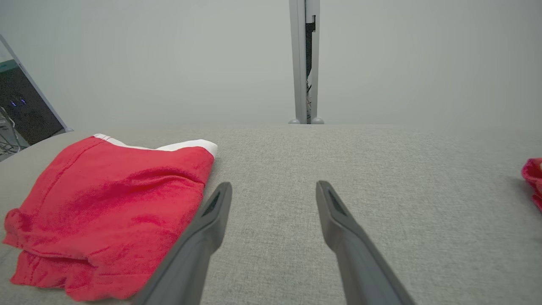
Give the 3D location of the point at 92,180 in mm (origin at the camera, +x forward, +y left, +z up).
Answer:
(188, 163, -11)

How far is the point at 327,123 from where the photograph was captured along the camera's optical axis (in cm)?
65.6

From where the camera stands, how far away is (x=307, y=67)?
575 millimetres

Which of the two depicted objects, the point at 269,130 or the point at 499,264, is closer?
the point at 499,264

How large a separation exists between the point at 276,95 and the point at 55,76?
798 mm

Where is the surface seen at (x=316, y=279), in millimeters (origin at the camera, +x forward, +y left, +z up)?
(150, -33, -79)

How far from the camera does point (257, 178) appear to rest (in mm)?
241

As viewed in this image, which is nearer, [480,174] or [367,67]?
[480,174]

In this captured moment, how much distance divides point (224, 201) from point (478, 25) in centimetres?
67.3

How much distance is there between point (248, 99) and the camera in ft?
2.10

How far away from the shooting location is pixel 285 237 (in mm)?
178

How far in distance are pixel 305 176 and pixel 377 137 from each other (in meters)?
0.15

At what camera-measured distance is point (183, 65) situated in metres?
0.61

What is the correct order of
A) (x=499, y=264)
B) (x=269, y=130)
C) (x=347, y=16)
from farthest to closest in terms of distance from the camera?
(x=347, y=16), (x=269, y=130), (x=499, y=264)

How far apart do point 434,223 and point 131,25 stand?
2.602 ft

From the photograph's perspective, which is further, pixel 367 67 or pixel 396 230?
pixel 367 67

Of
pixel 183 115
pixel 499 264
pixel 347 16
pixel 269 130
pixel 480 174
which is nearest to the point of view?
pixel 499 264

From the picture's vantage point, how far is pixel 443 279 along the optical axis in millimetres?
140

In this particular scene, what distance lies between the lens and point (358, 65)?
21.08 inches

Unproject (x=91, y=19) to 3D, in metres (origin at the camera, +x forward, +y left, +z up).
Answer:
(0.568, 0.512, 0.428)

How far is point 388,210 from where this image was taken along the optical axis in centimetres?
19.0

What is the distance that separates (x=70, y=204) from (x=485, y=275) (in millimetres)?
328

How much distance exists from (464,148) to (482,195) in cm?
9.7
